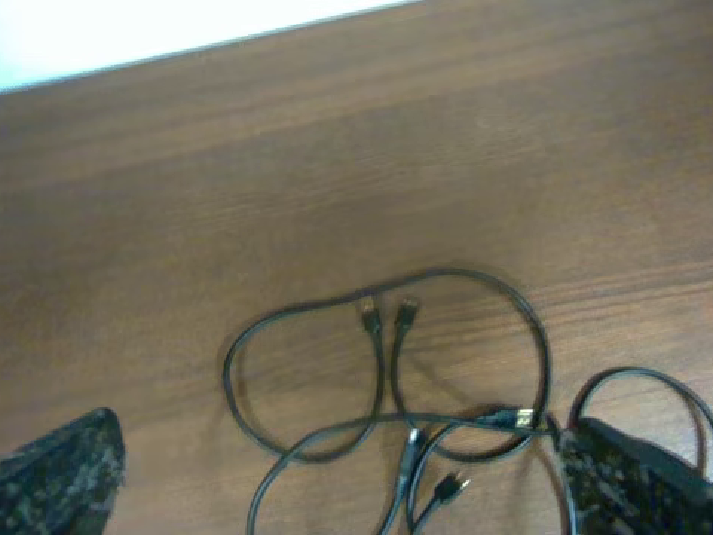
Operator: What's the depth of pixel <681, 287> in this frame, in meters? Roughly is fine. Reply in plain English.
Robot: Along the camera's viewing axis, pixel <681, 287> is 0.43 m out.
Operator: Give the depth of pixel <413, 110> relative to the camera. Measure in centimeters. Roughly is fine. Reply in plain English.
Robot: Pixel <413, 110> lies at roughly 52 cm from the camera.
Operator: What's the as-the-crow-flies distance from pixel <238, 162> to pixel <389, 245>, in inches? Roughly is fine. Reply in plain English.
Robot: As the crow flies, pixel <238, 162> to pixel <389, 245> is 7 in.
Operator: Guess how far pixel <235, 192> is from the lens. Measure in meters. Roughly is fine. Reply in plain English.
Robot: Relative to the camera, pixel <235, 192> sits at a depth of 0.50 m.
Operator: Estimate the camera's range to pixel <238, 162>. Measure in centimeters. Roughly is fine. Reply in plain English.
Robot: The distance from the camera to pixel <238, 162> is 51 cm.
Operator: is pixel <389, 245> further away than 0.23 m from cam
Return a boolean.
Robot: True
